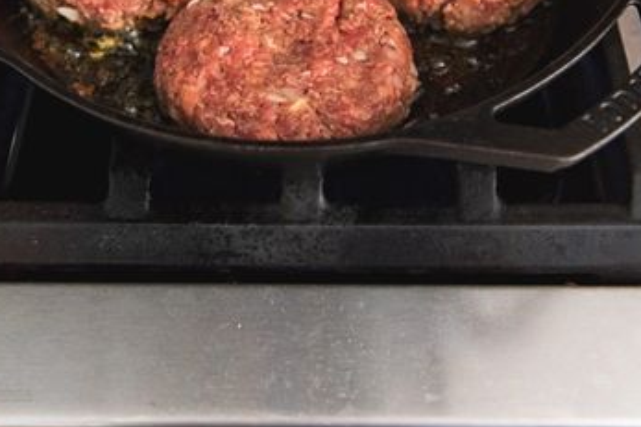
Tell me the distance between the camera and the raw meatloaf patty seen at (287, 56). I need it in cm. 68.3
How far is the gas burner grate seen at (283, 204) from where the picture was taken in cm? 63.1
